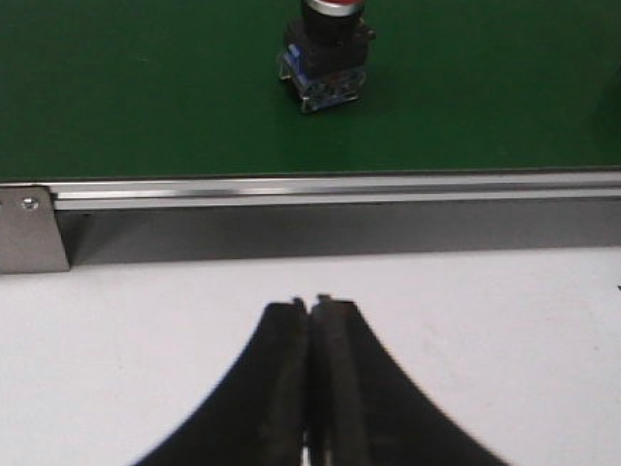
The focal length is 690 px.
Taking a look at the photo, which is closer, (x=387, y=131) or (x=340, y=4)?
(x=340, y=4)

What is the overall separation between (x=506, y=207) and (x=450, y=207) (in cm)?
3.5

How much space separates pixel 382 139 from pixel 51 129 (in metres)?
0.16

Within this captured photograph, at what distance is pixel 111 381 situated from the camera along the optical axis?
330 millimetres

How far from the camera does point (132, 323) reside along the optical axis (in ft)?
1.14

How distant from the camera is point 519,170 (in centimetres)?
33.8

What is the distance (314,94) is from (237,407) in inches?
10.41

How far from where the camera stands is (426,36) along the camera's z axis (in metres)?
0.39

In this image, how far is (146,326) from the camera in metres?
0.35

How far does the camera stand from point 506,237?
1.327 ft

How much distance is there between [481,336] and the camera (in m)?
0.37

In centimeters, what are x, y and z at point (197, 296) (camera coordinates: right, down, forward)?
(-5.8, 3.3, 36.0)

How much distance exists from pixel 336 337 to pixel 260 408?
21 millimetres

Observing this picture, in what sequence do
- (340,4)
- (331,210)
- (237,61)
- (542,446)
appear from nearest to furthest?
(340,4) → (542,446) → (237,61) → (331,210)

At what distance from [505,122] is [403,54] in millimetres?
68

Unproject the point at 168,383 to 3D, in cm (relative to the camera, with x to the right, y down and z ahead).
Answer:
(-6.7, 7.0, 33.2)

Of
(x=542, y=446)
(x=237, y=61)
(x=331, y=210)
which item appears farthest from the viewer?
(x=331, y=210)

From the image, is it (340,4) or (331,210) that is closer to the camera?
(340,4)

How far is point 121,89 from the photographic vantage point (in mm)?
341

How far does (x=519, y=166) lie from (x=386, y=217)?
9.0 cm

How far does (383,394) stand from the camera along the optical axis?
0.284 ft

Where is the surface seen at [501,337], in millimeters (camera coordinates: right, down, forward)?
(99, 54, 367)

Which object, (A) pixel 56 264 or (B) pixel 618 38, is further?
(B) pixel 618 38
